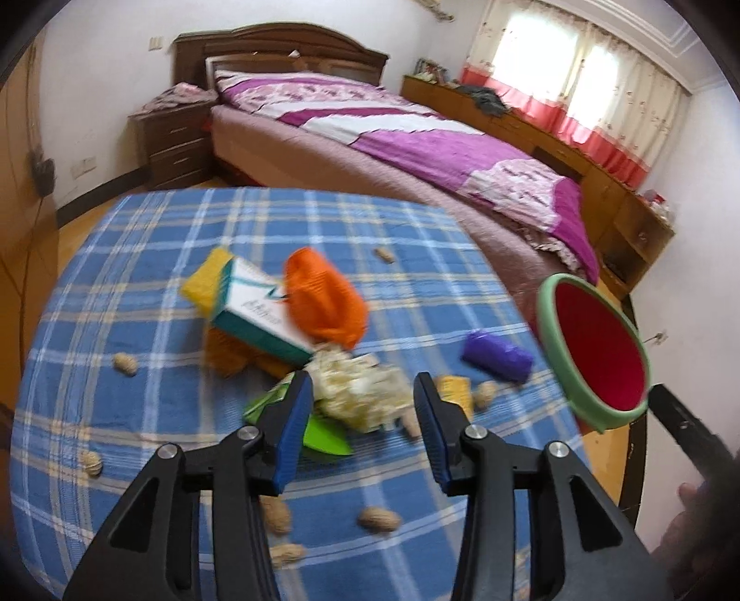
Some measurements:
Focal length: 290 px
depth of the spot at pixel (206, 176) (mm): 1388
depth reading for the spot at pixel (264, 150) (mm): 1042
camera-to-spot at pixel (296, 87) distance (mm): 1382
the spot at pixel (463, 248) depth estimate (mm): 392
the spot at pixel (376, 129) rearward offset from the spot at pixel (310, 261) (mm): 756
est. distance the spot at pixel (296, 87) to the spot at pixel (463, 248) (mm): 1746
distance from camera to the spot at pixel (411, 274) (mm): 321
